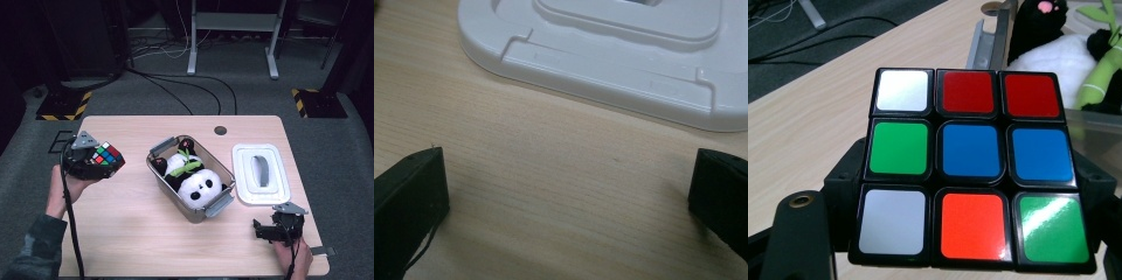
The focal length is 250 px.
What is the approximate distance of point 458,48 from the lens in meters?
0.13

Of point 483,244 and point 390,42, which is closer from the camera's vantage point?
point 483,244

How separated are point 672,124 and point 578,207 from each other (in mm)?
57

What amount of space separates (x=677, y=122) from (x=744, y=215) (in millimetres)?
55

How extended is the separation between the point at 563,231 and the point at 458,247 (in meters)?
0.04

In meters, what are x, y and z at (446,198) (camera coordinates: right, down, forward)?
(-0.037, 0.019, 0.080)

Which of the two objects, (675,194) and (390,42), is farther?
(390,42)

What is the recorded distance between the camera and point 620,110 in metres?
0.12

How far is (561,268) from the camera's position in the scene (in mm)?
86

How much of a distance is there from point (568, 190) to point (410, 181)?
5.6 cm

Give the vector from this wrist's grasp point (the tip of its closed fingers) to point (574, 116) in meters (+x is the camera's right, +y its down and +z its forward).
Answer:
(0.004, -0.017, 0.002)

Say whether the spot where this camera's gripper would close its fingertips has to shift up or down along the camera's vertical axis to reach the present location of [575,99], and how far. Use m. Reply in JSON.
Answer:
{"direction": "up", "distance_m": 0.025}

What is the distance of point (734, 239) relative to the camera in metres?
0.07

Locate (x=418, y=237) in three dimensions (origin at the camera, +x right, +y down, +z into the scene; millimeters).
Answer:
(-37, 26, 64)

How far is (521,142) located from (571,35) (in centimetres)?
6.2

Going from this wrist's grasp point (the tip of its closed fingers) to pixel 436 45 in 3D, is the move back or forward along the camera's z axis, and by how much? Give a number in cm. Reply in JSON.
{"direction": "forward", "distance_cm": 1.8}

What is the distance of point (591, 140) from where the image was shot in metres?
0.11

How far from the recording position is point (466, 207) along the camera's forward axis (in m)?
0.09

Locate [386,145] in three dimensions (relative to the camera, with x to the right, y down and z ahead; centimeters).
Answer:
(-7.4, 0.2, 10.3)

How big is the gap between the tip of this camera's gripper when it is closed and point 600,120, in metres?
0.02

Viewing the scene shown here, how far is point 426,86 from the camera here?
0.387 feet

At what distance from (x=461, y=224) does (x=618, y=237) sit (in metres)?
0.06

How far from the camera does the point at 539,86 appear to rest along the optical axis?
0.12 meters

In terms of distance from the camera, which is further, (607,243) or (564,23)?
(564,23)

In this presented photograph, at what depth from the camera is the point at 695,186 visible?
3.27 inches
